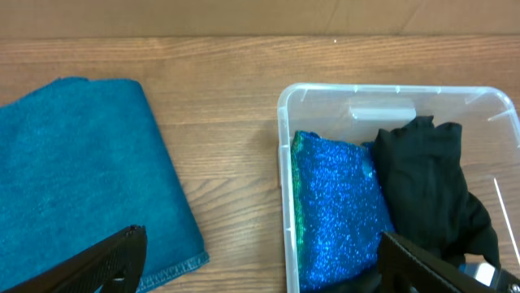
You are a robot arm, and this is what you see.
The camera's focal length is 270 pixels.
distance left right from fingers to the blue cloth at x=89, y=181?
Answer: left 208 mm
I'm aiming for the black cloth at x=439, y=216: left or right from here?
Answer: right
how much further does the gripper need to advance to be level with the black cloth at x=439, y=216
Answer: 175 mm
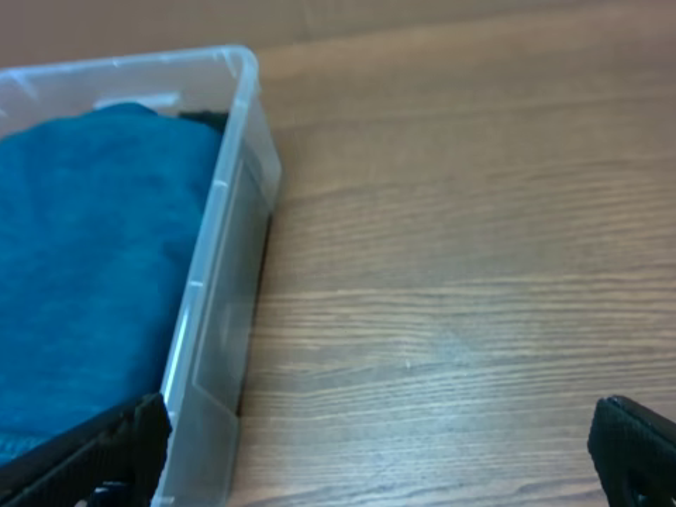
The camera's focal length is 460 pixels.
distance left right from fingers to the blue cloth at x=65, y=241?
Answer: left 251 mm
how much further does the gripper need to advance to be level with the blue cloth
Answer: 257 mm
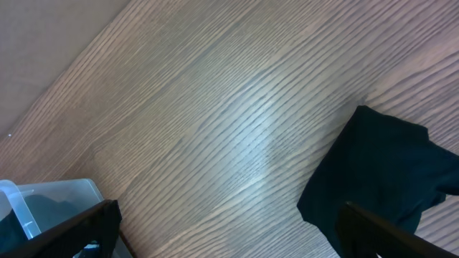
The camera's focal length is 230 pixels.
distance left right from fingers to the black cloth at x=384, y=170?
Answer: right 188 mm
how much further does the gripper need to advance to be level with the black cloth at x=384, y=170
Answer: 161 mm
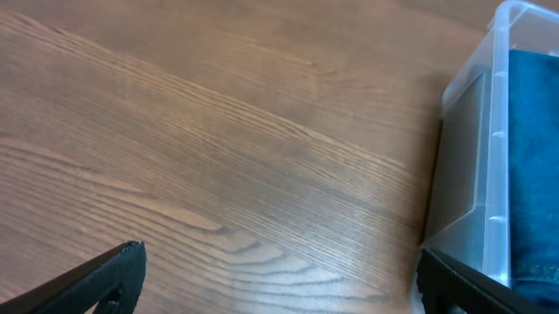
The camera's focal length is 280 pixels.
distance left right from fingers to the blue cloth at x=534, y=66?
Answer: right 278 mm
how much further does the gripper need to advance to be level with the blue cloth
Answer: 250 mm
